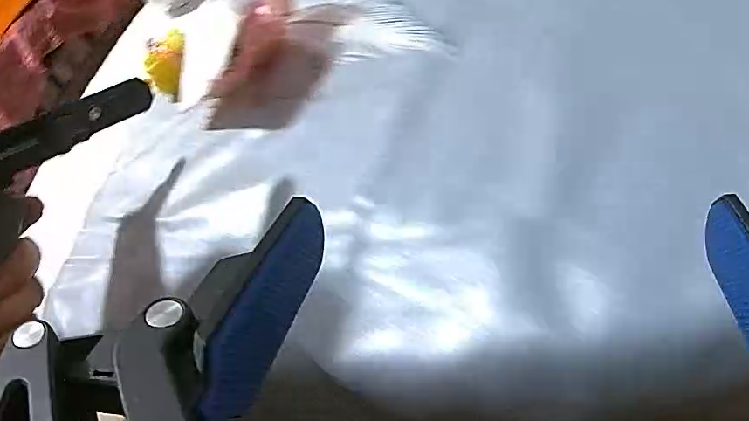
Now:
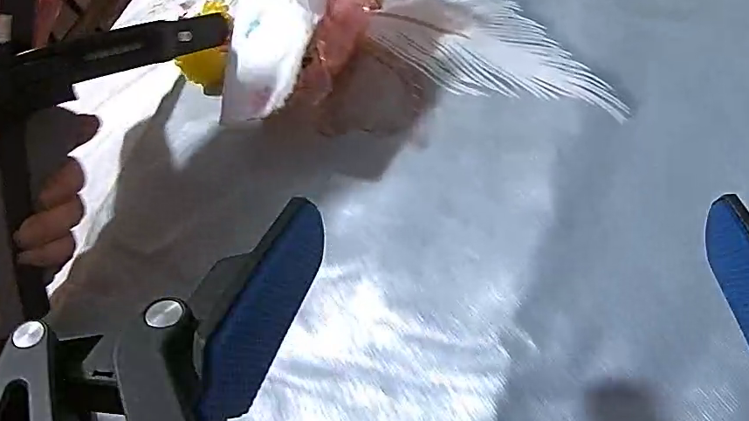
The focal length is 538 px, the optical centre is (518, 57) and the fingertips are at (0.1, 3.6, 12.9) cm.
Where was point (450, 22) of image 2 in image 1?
[344, 18]
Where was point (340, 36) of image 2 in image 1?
[263, 39]
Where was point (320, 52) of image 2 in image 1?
[246, 50]
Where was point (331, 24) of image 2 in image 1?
[255, 31]
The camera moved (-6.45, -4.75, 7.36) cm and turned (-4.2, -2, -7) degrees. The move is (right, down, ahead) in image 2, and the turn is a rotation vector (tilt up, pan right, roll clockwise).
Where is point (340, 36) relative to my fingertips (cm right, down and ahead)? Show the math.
Same point in image 1: (263, 39)
Lens distortion: too large to triangulate
Estimated depth ≈ 26.3 cm
Right of the camera ≈ -9.0 cm
Down from the camera ≈ -1.1 cm
Offset = (right, down, depth) - fingertips = (-9.0, -1.1, 26.3) - (0.1, 3.6, 12.9) = (-9.1, -4.7, 13.4) cm
If I closed now, would that point be between the fingertips? no
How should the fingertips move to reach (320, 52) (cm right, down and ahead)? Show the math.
Same point in image 1: (246, 50)
Lens distortion: too large to triangulate
Estimated depth ≈ 25.0 cm
Right of the camera ≈ -9.6 cm
Down from the camera ≈ -0.2 cm
Offset = (right, down, depth) - fingertips = (-9.6, -0.2, 25.0) - (0.1, 3.6, 12.9) = (-9.7, -3.8, 12.1) cm
If I closed now, would that point be between the fingertips? no
